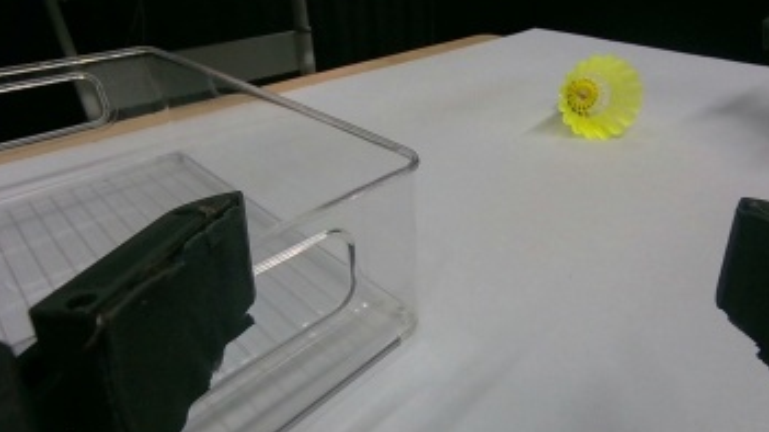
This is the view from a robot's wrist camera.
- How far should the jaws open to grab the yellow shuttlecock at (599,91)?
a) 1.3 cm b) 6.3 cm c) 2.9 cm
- b
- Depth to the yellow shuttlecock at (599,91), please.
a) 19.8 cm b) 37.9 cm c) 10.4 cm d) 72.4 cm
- b
